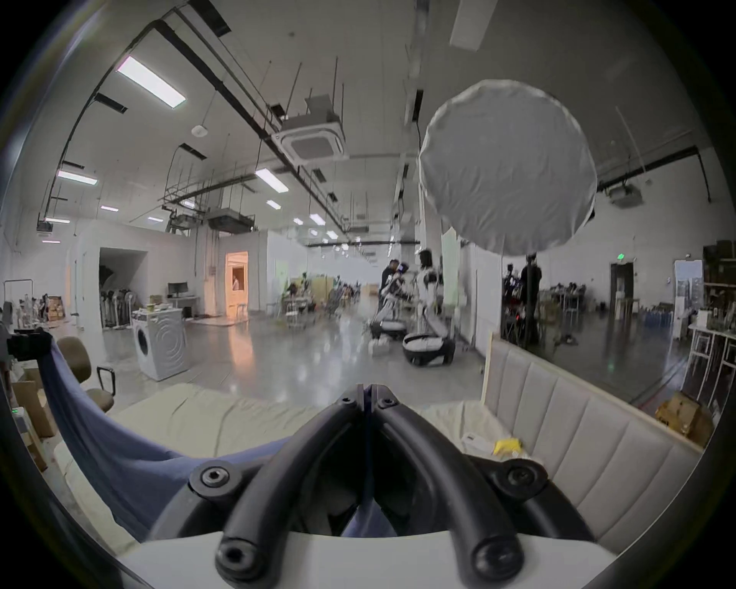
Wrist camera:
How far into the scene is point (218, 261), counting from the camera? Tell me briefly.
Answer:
I'd estimate 6.94 m.
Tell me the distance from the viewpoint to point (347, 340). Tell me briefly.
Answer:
Somewhere near 4.37 m.
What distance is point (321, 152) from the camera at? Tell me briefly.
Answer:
Looks like 3.05 m.
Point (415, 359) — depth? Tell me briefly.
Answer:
That's 2.80 m.
